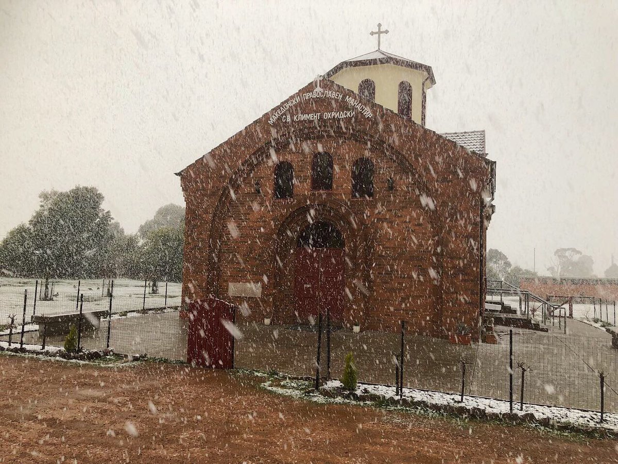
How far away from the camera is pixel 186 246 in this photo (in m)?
17.0

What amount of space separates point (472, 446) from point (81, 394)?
645cm

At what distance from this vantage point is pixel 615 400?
7.70 meters

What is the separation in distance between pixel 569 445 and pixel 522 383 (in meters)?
1.04

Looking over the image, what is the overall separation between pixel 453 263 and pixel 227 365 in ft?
27.1

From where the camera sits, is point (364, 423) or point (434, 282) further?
point (434, 282)

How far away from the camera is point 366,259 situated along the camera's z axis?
49.5 ft

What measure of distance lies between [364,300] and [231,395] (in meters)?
8.33

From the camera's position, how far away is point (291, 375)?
8.61 m

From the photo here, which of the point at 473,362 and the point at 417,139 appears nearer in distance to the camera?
the point at 473,362

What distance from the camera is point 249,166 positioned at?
1689 centimetres

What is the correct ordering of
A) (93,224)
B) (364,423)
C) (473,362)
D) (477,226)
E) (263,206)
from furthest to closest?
(93,224)
(263,206)
(477,226)
(473,362)
(364,423)

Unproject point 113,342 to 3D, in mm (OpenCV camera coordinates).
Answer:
(-5578, 3138, 11719)

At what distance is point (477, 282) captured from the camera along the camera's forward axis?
1338 centimetres

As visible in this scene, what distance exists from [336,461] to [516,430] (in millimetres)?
3052

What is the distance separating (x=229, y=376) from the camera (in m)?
8.57

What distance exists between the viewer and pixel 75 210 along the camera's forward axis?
45531 millimetres

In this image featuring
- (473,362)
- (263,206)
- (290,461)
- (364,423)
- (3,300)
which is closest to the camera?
(290,461)

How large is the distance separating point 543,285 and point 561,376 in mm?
37475

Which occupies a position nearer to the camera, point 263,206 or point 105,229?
point 263,206

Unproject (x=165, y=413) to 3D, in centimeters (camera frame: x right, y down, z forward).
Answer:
(-227, 285, 647)

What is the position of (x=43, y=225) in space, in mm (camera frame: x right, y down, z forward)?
(-28026, -734, 43344)

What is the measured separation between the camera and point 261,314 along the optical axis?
16094 millimetres
